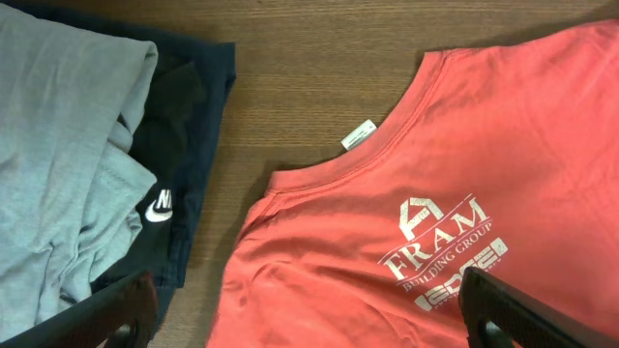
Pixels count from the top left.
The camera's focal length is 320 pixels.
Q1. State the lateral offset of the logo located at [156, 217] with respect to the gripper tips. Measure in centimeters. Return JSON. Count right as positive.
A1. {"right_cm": -11.5}

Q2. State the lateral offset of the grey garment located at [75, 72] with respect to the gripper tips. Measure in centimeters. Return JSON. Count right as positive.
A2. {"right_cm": -14.6}

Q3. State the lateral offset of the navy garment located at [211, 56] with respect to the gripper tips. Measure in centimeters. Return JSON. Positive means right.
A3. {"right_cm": -7.5}

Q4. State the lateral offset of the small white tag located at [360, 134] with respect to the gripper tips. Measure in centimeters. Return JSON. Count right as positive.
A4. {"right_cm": 4.6}

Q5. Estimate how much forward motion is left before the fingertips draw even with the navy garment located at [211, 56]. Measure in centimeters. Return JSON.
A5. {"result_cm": 18.5}

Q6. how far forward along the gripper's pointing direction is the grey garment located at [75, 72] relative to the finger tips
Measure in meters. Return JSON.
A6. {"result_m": 0.132}

